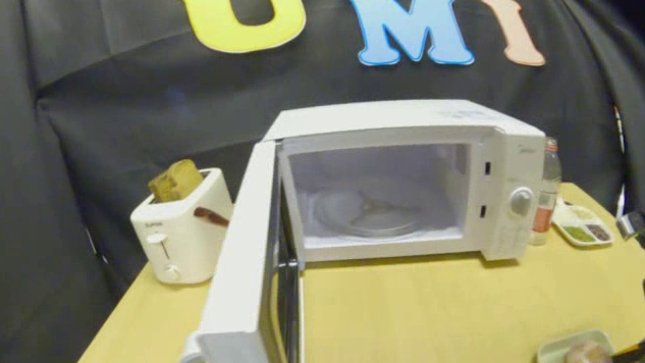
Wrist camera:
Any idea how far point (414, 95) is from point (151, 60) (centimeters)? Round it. Approximately 71 centimeters
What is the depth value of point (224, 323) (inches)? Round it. Approximately 5 inches
